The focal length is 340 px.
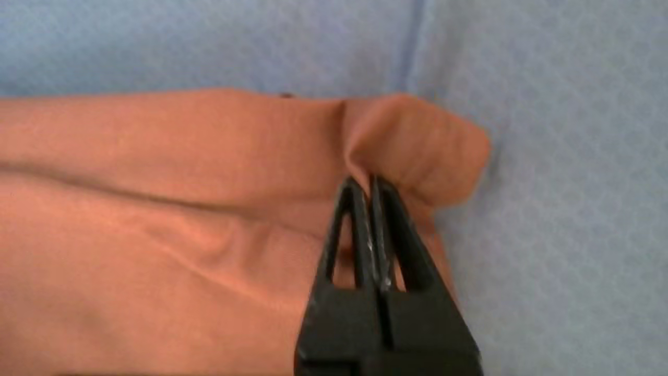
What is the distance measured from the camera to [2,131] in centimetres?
15.3

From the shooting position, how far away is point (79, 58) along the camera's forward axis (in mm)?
155

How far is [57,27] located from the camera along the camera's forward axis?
0.510 feet

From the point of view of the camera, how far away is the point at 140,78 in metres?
0.153

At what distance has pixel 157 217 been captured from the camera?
144 mm

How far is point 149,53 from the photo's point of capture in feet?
0.494

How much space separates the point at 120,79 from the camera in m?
0.154

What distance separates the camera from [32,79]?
0.528 ft

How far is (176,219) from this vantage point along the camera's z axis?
14.3cm
